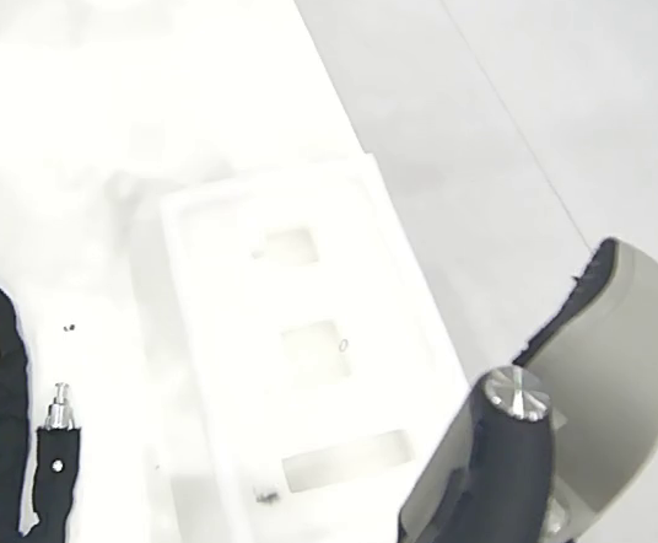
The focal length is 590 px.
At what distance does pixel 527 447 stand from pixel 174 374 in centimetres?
42.2

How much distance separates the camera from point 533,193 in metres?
1.28

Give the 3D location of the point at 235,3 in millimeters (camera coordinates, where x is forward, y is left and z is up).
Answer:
(606, 103, 293)

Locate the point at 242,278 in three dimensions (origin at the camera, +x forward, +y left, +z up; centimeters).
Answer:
(47.6, 7.4, -0.5)

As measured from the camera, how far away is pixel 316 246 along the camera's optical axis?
0.50 m

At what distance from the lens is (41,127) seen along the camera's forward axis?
0.52 metres

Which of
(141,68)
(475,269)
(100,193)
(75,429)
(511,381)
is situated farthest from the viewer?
(475,269)

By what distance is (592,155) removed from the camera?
1.34m

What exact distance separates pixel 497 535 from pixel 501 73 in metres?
1.44

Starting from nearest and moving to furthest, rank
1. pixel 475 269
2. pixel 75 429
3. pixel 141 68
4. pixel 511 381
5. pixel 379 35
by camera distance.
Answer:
1. pixel 511 381
2. pixel 75 429
3. pixel 141 68
4. pixel 475 269
5. pixel 379 35

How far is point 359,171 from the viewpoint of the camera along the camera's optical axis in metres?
0.52

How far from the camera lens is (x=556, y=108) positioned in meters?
1.37

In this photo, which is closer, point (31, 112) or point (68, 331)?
point (68, 331)

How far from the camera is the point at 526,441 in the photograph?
0.273 ft

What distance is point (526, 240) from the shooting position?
48.35 inches

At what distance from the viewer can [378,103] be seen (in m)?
1.29

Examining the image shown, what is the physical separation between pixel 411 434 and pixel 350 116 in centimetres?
92.0

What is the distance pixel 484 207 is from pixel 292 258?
2.713ft

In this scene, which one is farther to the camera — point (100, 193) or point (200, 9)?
point (200, 9)

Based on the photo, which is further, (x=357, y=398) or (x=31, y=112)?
(x=31, y=112)

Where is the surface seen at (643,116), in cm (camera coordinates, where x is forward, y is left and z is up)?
(141.3, -71.0, 35.5)

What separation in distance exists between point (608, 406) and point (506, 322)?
110.5 centimetres

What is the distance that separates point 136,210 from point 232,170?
3.82 inches
